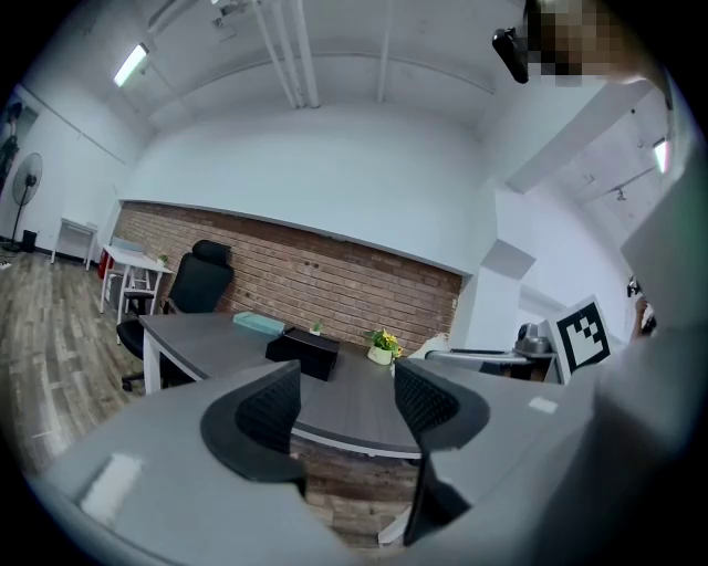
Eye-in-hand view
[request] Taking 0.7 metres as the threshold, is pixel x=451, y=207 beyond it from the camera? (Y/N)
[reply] Y
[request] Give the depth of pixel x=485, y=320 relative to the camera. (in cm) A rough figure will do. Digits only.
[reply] 92
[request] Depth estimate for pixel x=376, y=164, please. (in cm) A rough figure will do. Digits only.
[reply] 112
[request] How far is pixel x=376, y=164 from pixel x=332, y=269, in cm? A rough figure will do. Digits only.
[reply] 88
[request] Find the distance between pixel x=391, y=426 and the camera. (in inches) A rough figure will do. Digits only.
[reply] 14
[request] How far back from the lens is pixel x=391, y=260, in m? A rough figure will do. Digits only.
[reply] 1.16
